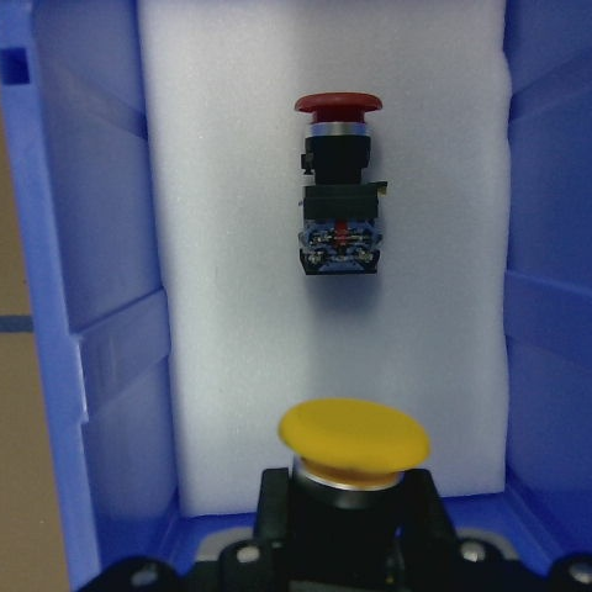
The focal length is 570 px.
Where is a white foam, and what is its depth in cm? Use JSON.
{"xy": [269, 338], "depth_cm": 28.7}
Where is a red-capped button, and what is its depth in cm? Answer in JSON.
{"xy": [326, 105], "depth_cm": 23.9}
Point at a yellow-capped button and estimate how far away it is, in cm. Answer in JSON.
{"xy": [350, 440], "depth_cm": 14.3}
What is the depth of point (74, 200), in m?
0.189
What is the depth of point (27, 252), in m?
0.174
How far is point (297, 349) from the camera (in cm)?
28.8
